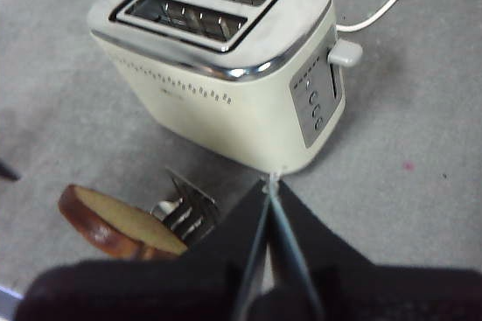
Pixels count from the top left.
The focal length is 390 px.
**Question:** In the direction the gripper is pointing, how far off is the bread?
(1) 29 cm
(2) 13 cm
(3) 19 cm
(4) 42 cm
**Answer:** (2) 13 cm

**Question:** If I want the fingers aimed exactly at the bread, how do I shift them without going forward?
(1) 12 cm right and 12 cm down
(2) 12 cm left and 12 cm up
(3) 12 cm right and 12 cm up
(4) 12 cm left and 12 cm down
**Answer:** (4) 12 cm left and 12 cm down

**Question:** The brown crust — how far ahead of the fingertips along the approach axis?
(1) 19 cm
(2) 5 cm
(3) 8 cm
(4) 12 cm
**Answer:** (4) 12 cm

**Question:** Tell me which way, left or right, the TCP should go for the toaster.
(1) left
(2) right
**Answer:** (1) left

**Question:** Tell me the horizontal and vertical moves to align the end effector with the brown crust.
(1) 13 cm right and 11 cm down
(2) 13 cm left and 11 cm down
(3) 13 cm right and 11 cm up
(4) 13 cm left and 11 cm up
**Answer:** (2) 13 cm left and 11 cm down

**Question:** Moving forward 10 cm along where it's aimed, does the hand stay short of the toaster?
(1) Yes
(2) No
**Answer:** (1) Yes

